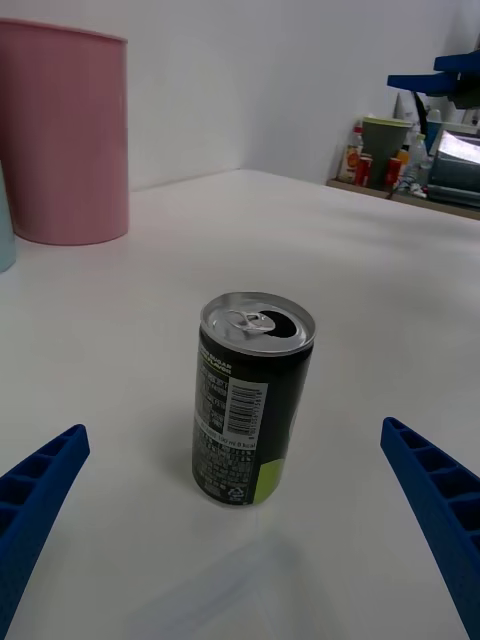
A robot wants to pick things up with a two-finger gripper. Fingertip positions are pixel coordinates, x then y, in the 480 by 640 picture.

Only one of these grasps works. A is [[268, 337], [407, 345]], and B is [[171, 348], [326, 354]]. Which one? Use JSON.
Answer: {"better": "B", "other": "finger_hits_object"}

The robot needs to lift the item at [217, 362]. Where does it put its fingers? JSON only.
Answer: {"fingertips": [[177, 357], [327, 379]]}

